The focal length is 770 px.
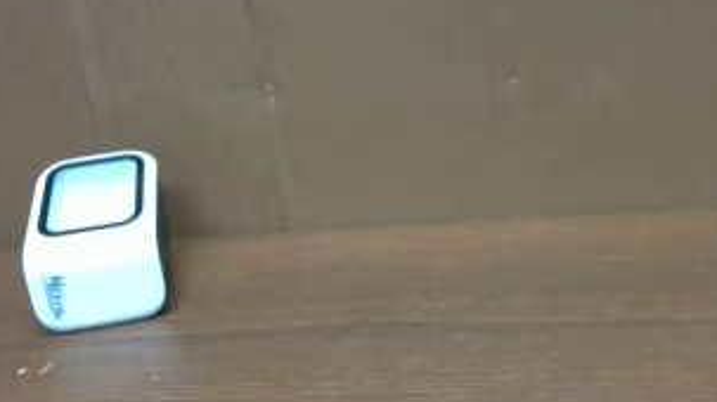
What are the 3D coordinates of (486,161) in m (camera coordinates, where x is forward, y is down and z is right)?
(0.612, -0.031, 0.103)

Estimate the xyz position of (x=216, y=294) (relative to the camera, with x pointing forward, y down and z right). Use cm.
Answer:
(56.5, 6.9, -10.3)

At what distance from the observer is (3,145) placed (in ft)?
2.204

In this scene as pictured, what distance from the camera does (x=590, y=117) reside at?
0.587 m

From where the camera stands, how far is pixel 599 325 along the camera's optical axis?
0.463m

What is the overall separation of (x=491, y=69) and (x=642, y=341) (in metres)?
0.241

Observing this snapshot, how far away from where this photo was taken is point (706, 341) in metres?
0.432

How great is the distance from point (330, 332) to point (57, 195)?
0.228m

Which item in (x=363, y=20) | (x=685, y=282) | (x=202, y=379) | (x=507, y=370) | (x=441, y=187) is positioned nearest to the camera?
(x=507, y=370)

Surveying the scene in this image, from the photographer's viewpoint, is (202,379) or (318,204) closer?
(202,379)

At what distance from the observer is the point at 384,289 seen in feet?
1.773

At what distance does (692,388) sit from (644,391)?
25 mm

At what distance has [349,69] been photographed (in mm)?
600

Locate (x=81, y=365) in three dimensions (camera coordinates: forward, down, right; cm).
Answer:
(49.6, 10.6, -17.6)

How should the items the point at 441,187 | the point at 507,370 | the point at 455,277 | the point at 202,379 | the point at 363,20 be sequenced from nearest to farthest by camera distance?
the point at 507,370
the point at 202,379
the point at 455,277
the point at 363,20
the point at 441,187

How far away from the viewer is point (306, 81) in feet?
1.999

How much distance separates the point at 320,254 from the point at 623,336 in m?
0.251

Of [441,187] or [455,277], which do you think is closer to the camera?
[455,277]

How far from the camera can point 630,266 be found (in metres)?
0.526

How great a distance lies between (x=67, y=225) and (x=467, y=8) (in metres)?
0.324

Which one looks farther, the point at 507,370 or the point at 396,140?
the point at 396,140

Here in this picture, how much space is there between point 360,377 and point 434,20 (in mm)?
277

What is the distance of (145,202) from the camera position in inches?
21.78
